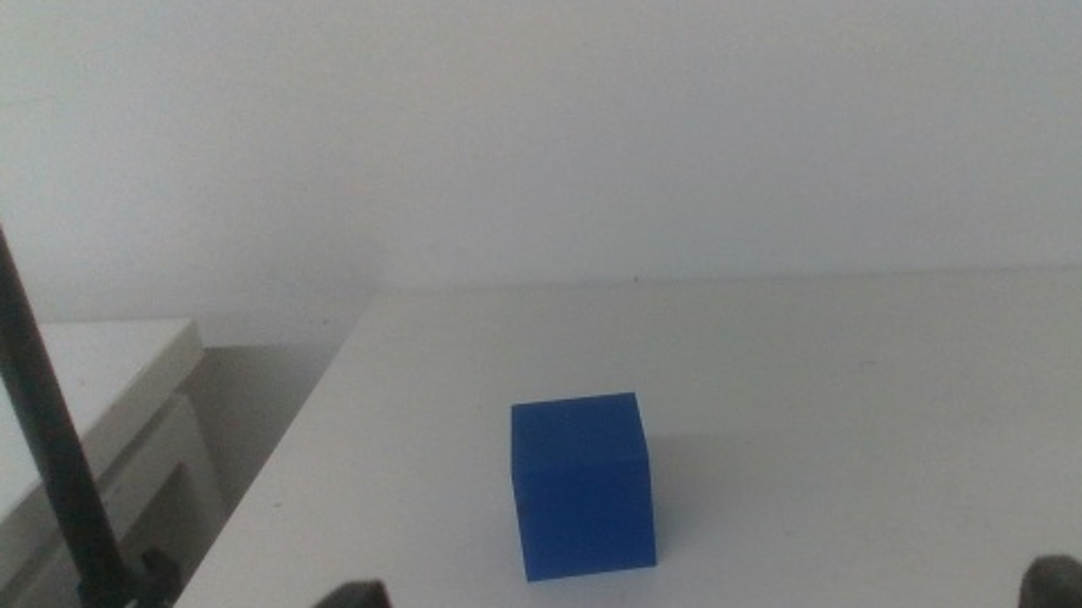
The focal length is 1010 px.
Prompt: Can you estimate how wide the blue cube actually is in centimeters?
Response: Around 4.8 cm, I'd say.

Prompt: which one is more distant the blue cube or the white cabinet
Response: Looks like the white cabinet.

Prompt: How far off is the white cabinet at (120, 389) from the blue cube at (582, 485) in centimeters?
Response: 33.1 cm

